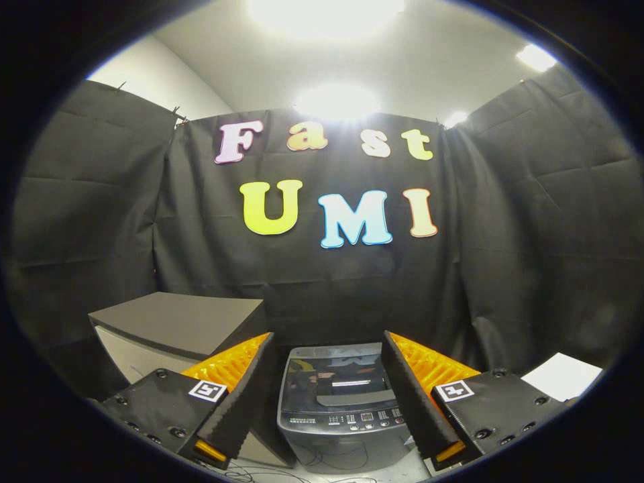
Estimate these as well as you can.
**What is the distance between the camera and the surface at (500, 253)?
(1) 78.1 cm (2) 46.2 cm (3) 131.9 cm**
1

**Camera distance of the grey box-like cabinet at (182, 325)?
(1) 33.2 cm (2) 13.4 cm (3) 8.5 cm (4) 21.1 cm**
1

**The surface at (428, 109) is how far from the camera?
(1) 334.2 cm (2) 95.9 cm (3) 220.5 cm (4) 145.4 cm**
3

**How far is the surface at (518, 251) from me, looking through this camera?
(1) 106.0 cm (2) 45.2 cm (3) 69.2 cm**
3

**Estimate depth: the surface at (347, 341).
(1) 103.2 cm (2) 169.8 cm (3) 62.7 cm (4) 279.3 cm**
1

